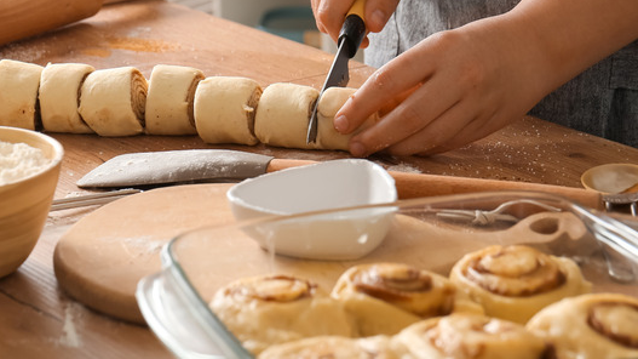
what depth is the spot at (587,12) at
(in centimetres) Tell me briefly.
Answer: Looks like 112.7 cm.
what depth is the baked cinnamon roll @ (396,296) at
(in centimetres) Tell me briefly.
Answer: Looks like 80.6 cm.
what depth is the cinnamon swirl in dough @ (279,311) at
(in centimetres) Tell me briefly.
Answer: Looks like 79.5 cm.
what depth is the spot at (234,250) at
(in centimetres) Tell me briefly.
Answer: Looks like 83.9 cm.
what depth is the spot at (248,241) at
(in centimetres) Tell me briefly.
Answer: Looks like 84.7 cm.
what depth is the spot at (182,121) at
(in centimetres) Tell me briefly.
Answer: Looks like 120.9 cm.
